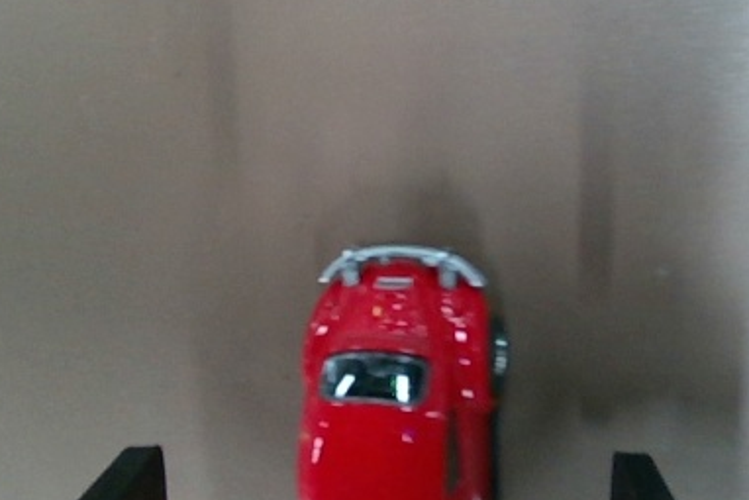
What is the distance that the fingertips are from the toy at column 408, row 350? (in meters) -> 0.029
